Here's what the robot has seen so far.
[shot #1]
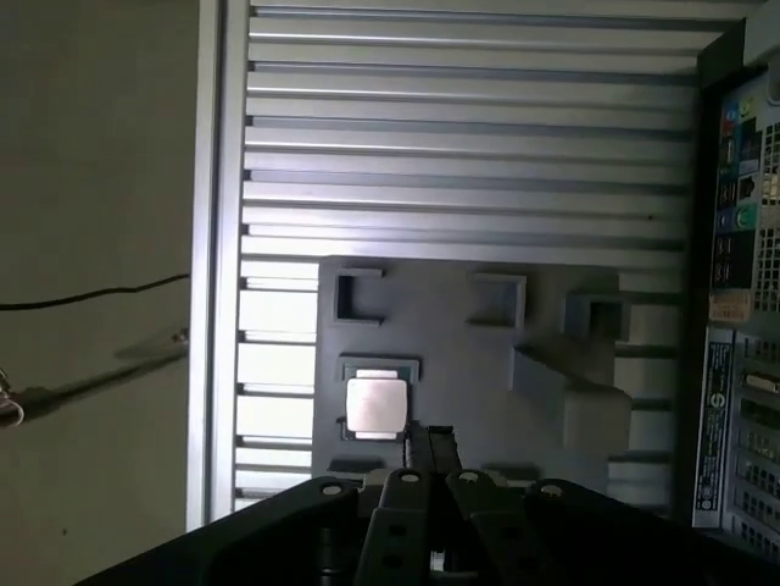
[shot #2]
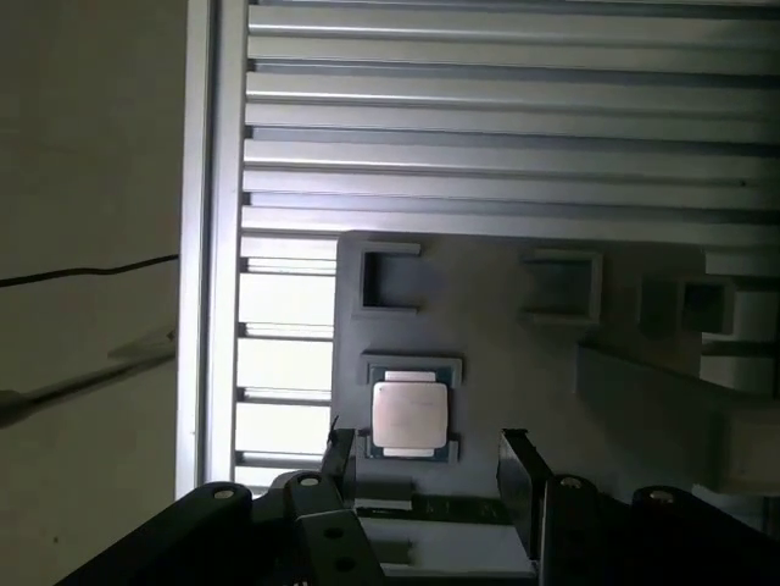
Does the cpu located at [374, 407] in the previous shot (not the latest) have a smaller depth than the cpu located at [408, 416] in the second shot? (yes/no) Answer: no
